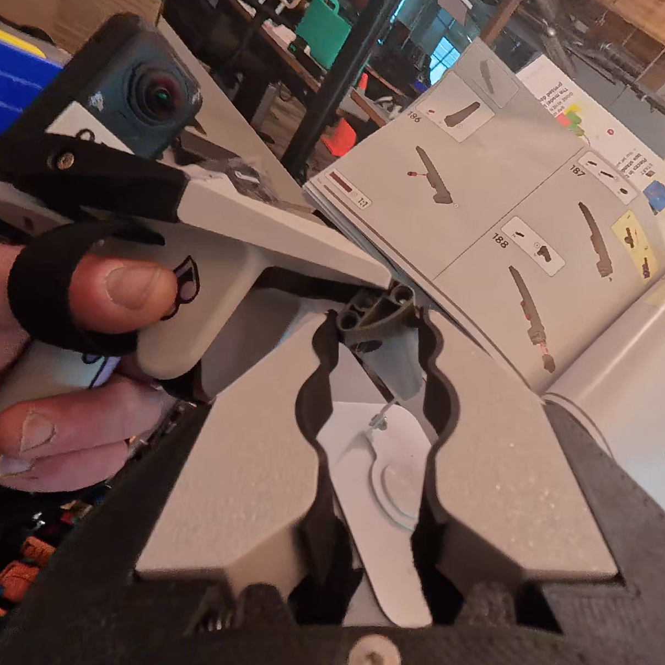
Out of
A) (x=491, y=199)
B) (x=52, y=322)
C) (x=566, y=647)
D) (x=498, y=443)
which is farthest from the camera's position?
(x=491, y=199)

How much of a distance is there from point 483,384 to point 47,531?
0.819ft

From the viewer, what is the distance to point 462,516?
0.219 feet

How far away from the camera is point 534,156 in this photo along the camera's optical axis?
1.169 ft

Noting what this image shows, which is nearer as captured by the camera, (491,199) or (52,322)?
(52,322)

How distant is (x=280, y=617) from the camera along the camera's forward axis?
2.18 inches

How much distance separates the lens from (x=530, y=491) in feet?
0.23

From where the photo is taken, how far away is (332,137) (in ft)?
11.60

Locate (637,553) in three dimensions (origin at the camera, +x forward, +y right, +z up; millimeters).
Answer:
(59, 45, -33)

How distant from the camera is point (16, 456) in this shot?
14.6 centimetres

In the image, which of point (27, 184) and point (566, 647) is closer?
point (566, 647)

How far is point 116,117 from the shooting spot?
210mm

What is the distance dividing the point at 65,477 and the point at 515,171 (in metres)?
0.36

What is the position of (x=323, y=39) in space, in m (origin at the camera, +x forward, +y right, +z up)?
(2.854, -0.015, 1.785)

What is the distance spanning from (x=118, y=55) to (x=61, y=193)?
86mm

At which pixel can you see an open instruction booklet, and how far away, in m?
(566, 285), 0.324 m

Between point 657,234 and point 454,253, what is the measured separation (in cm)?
17.9

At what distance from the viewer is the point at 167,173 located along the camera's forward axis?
0.14 meters
